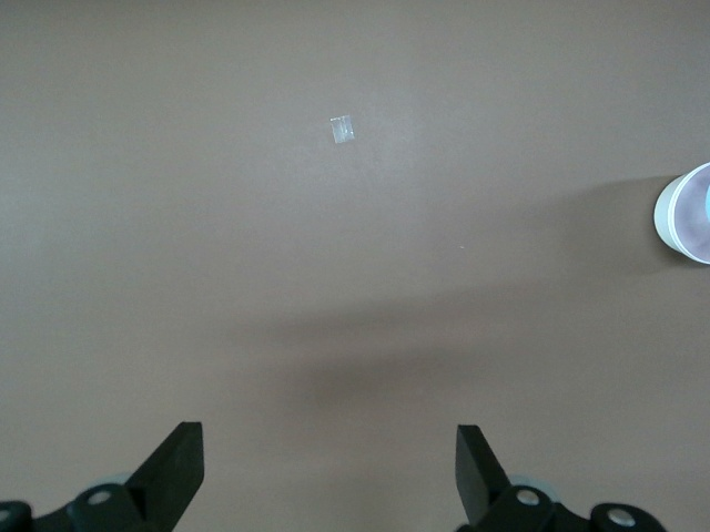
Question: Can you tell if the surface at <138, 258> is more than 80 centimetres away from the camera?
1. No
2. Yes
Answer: 1.

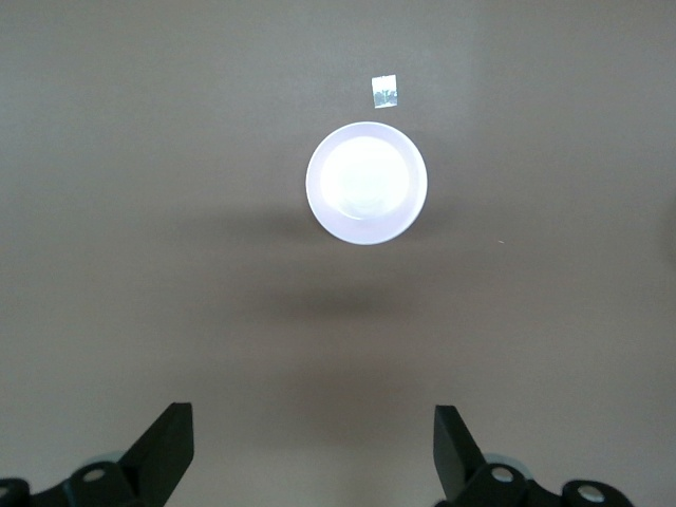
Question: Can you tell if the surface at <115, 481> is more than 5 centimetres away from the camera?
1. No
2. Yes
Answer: 2.

